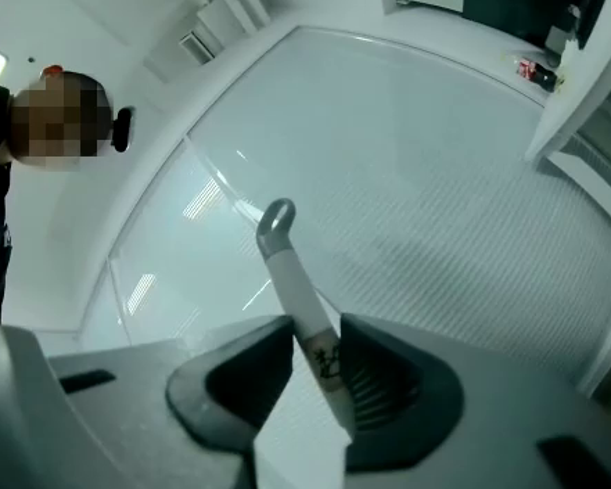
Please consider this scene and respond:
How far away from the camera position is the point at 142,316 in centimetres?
107.5

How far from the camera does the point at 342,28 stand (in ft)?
2.831

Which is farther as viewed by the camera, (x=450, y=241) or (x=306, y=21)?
(x=306, y=21)

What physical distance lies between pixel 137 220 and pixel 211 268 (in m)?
0.865

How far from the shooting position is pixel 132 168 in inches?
57.19

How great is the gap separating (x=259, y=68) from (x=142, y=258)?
142.5 centimetres

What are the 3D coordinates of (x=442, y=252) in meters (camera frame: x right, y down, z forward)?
(0.418, 0.035, 0.568)

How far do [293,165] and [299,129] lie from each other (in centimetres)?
18.7

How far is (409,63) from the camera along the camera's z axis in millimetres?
693

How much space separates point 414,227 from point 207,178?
39.55 inches

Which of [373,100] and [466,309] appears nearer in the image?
[466,309]

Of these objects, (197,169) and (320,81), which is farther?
(197,169)

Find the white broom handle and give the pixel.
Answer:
(291,262)

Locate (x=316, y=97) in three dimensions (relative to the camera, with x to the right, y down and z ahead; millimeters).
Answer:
(43, -696, 849)

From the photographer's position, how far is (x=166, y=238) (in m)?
1.070

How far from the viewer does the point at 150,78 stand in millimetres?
1487

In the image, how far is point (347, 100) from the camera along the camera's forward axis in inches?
30.82

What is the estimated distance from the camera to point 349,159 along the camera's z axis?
0.733 metres
